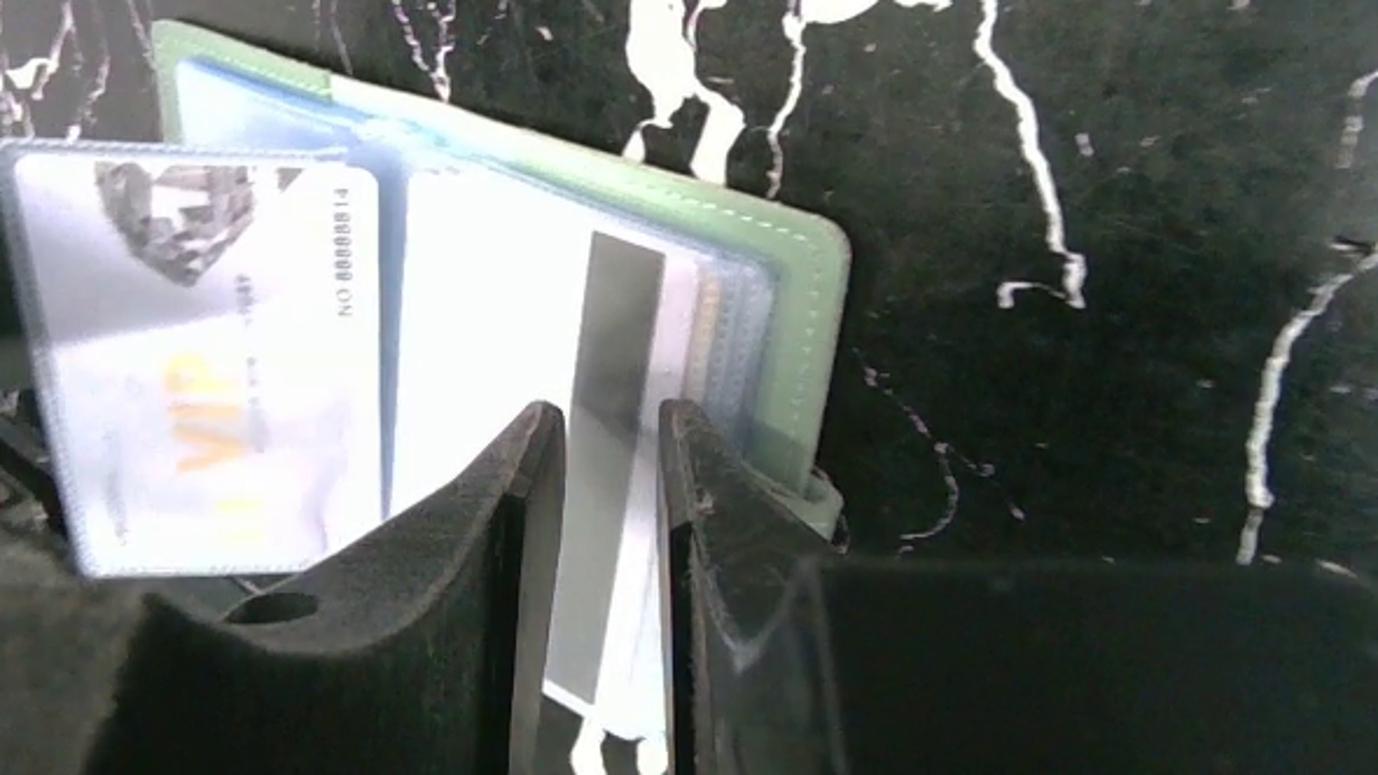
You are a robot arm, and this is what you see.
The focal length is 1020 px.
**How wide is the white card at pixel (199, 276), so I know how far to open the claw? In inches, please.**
About 2.2in across.

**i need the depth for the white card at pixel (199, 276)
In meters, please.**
It's roughly 0.167m from the lens.

